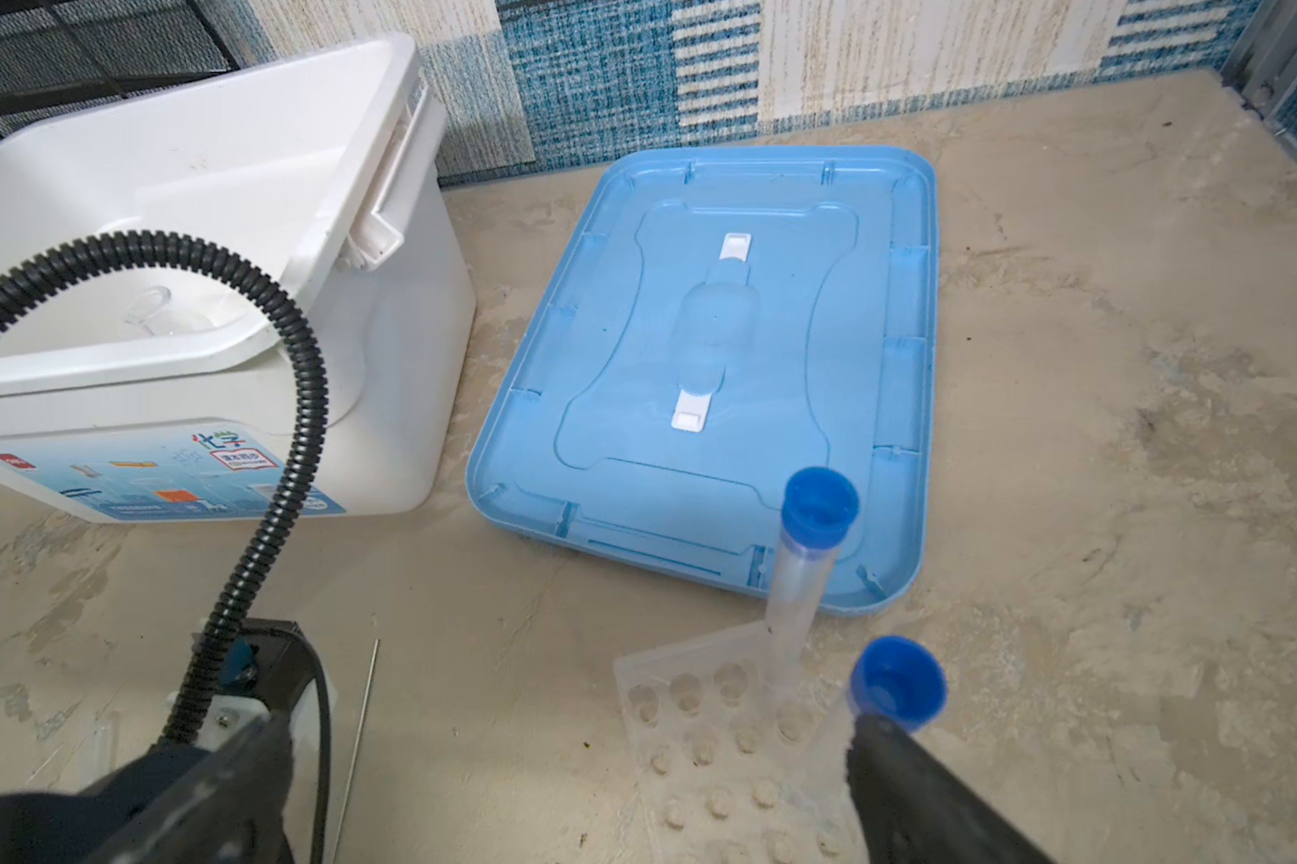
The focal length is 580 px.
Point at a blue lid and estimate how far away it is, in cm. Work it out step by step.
Location: (729, 345)
Edge pixels: (514, 357), (932, 384)
Size in the image = √((932 − 514)² + (384 − 357)²) = 419 px
Physical size ≈ 25.5 cm
Distance from the camera = focal length × physical size / size in the image = 580 × 25.5 / 419 = 35.3 cm
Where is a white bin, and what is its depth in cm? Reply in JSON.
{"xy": [124, 406], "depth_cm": 25.8}
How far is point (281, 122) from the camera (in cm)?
37.6
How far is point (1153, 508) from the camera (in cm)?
26.8
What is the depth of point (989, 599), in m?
0.262
